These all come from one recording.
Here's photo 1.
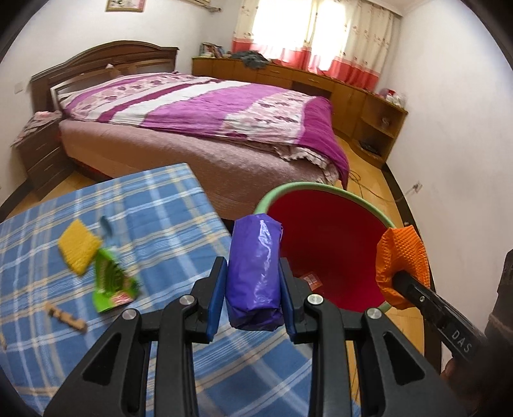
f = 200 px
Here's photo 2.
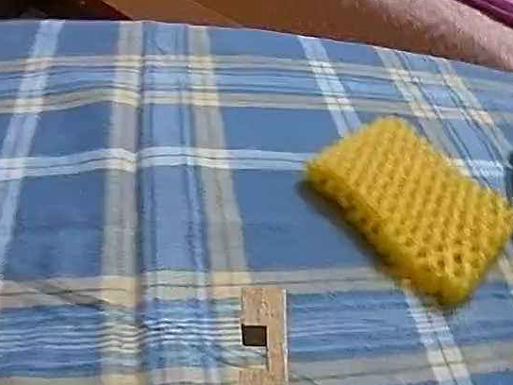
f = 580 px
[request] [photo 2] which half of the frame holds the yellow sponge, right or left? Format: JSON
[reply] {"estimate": "right"}
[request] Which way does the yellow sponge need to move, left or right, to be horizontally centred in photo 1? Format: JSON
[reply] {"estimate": "right"}
